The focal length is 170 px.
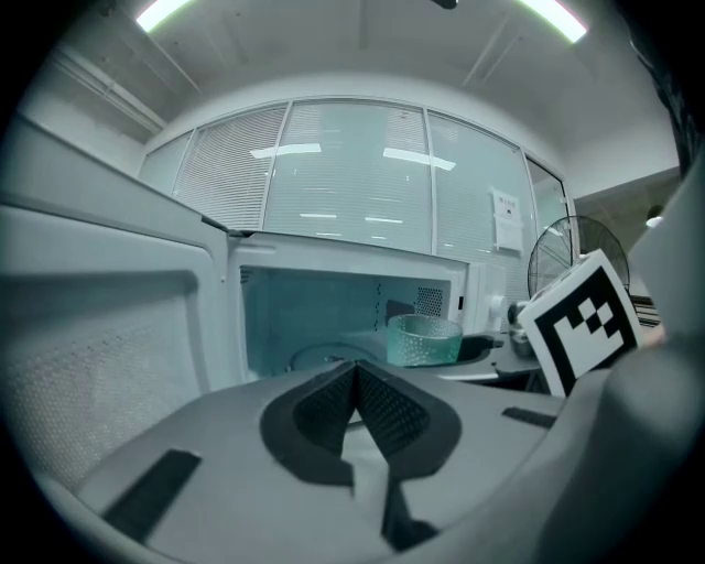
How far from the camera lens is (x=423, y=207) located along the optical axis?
0.955 m

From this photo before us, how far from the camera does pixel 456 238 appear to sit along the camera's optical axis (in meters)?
0.966

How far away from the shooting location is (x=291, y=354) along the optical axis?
33.1cm

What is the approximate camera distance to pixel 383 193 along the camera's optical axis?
3.117ft

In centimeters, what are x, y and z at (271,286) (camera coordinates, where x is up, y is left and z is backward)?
(-1.4, 19.5, -37.1)

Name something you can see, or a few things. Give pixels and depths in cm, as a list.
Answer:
- cup [424,339]: 12.6 cm

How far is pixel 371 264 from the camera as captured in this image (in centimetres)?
18.6

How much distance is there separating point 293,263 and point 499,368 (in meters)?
0.189

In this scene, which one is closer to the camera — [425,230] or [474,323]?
[474,323]

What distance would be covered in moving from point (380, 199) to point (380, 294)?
74.1cm

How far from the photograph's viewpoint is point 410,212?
95.5cm

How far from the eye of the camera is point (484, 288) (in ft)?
0.749

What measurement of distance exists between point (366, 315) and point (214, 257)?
1.326ft

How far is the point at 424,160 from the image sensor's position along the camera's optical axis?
94.5 centimetres

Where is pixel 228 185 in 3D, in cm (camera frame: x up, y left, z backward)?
(69.9, 91.3, -94.5)

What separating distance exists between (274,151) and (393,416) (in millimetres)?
1441

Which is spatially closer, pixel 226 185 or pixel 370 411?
pixel 370 411

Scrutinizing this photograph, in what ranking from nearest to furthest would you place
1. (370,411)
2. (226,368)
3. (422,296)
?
(370,411), (226,368), (422,296)
